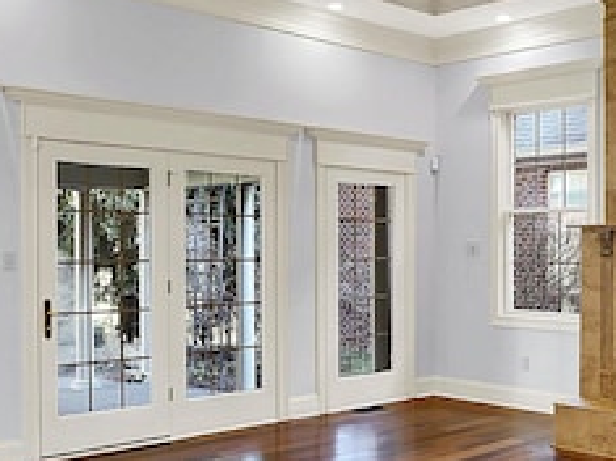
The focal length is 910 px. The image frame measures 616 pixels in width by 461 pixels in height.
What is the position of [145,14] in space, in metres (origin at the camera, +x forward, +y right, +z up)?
(6.27, -1.00, 1.40)

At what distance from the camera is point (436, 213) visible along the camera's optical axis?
7798 mm

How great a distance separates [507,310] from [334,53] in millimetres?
2465

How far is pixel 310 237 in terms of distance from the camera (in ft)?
23.1

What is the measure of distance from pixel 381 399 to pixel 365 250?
122cm

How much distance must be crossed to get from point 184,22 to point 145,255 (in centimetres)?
159

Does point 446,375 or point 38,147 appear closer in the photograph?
point 38,147

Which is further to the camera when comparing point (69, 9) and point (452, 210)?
point (452, 210)

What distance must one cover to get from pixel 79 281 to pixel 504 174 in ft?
10.9

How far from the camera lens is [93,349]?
6.08 meters

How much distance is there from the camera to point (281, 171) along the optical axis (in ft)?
22.6

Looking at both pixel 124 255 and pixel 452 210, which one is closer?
pixel 124 255

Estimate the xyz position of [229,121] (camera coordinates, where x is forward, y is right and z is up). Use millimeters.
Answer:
(6581, -508, 755)

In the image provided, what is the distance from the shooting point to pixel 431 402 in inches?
293

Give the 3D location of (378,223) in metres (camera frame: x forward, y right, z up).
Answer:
(7.51, 0.60, 0.05)

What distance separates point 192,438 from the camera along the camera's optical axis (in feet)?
20.8

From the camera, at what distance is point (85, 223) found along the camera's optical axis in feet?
19.8

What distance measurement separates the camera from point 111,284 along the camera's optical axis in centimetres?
614

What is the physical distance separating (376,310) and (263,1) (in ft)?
8.42

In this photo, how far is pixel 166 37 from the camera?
635 cm

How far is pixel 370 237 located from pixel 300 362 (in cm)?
120
